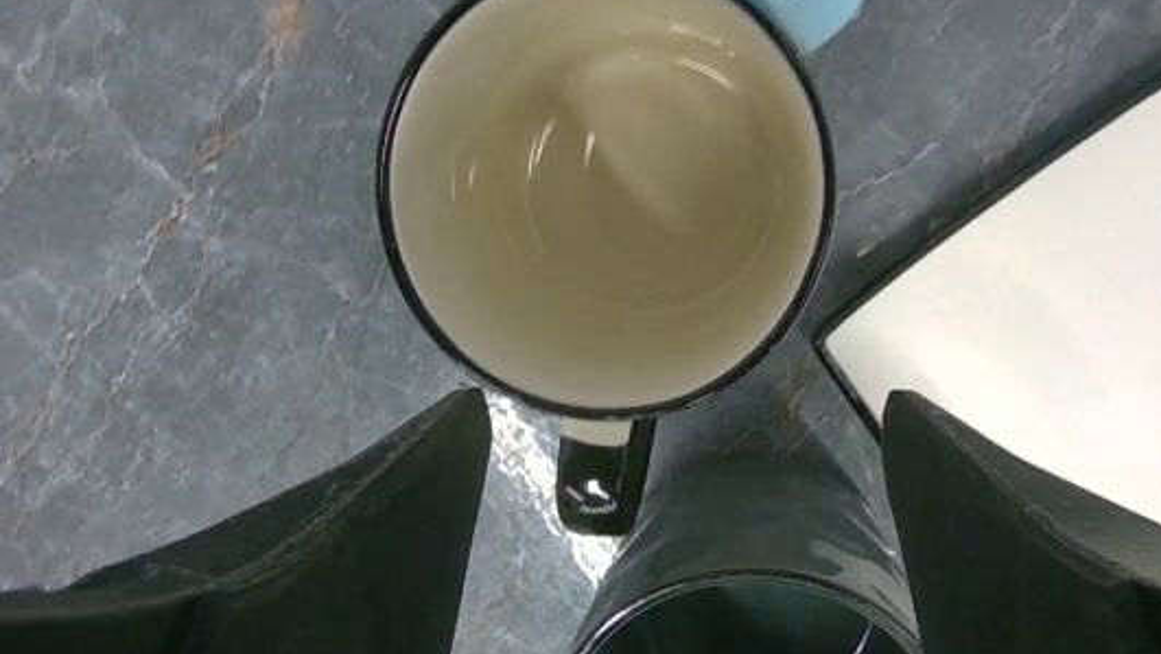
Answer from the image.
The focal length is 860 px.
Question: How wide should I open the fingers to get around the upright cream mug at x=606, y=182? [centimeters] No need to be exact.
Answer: About 9 centimeters

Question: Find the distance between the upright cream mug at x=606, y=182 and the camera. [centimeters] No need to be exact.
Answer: About 25 centimeters

